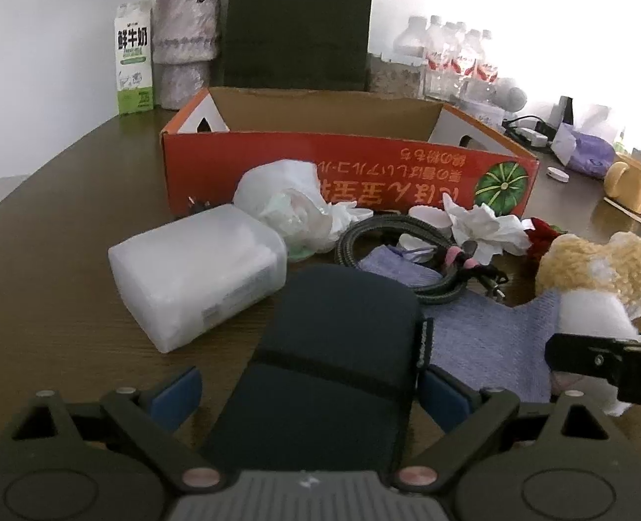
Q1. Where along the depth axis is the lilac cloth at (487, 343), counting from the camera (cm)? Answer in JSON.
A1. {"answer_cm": 20}

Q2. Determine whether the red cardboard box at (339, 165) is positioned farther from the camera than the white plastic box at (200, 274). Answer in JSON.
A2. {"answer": true}

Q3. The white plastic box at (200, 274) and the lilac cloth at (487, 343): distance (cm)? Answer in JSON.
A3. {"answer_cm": 17}

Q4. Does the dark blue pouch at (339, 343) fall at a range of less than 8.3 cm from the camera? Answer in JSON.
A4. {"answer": false}

